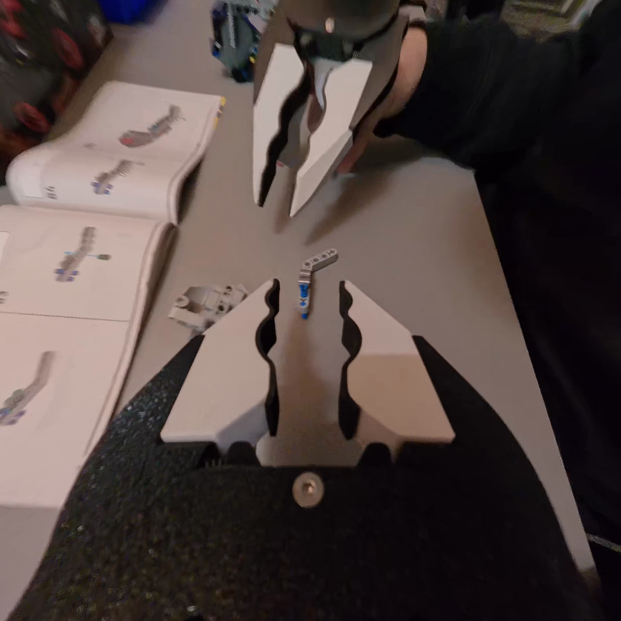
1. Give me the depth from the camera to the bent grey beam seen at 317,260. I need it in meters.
0.21 m
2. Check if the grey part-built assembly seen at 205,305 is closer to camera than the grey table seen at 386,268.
Yes
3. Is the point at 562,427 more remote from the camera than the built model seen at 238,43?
No
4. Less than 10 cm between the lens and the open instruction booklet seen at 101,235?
No
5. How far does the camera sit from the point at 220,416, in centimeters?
7 cm
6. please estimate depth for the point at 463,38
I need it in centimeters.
21 cm
